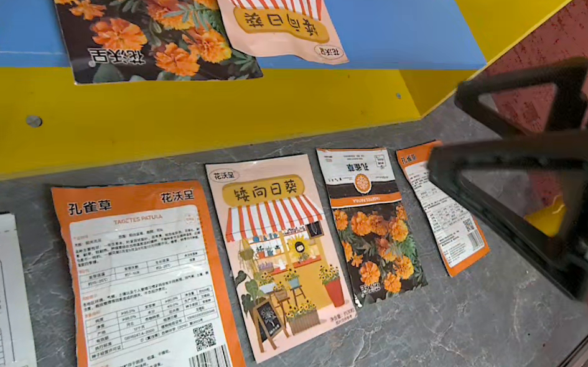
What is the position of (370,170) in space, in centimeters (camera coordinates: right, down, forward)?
(10.0, -1.6, 52.4)

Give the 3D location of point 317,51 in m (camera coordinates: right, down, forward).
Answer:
(0.021, -0.102, 0.345)

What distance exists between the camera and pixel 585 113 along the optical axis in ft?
0.704

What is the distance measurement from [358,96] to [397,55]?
0.155m

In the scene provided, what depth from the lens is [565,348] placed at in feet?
1.907

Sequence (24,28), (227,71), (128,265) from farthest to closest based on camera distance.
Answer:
(128,265) > (227,71) > (24,28)

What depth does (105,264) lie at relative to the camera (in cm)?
35.6

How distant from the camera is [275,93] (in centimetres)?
49.1

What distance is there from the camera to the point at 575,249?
0.147m

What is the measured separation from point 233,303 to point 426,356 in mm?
225

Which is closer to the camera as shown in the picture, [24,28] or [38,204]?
[24,28]

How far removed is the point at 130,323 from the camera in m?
0.348

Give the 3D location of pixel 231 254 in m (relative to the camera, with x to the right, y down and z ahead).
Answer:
(-0.050, 0.057, 0.401)

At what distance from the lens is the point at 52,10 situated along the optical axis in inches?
10.00

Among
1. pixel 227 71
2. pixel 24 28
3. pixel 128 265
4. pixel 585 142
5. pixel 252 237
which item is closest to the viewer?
pixel 585 142

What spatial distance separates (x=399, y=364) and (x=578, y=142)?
0.360 meters

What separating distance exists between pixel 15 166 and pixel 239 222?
0.166 m

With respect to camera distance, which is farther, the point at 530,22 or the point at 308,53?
the point at 530,22

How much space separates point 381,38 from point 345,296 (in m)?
0.248

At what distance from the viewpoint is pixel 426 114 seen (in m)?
0.633

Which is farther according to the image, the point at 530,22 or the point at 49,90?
the point at 530,22

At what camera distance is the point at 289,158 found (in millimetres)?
471

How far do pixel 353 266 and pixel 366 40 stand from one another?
0.222 meters
